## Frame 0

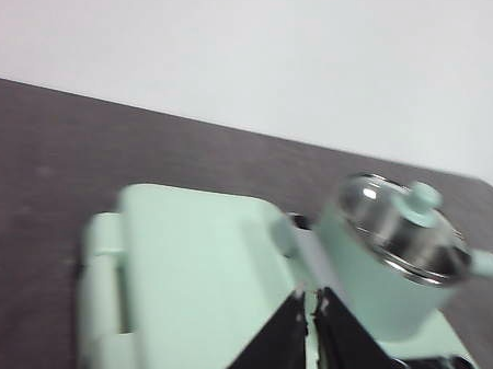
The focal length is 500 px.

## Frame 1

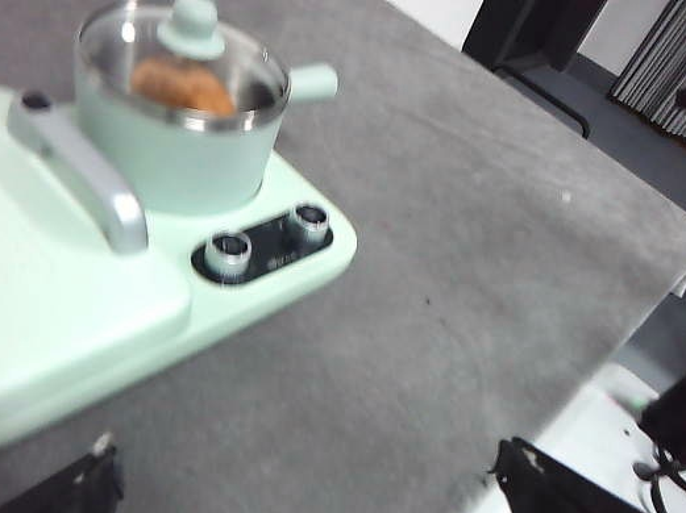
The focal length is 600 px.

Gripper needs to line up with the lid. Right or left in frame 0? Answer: right
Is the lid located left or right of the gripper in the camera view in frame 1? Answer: left
